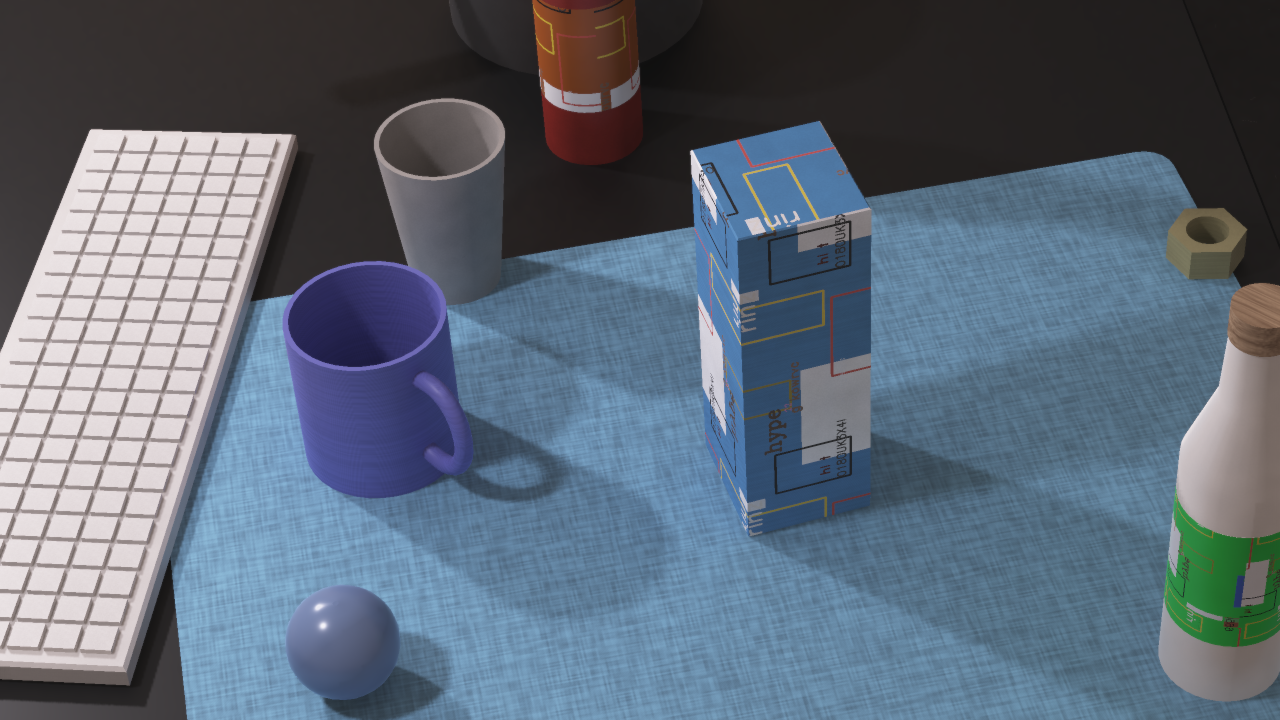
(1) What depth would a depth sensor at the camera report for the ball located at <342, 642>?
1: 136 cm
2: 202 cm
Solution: 1
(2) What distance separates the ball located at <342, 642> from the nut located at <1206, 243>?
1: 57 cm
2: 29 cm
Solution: 1
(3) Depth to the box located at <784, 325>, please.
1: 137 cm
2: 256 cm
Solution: 1
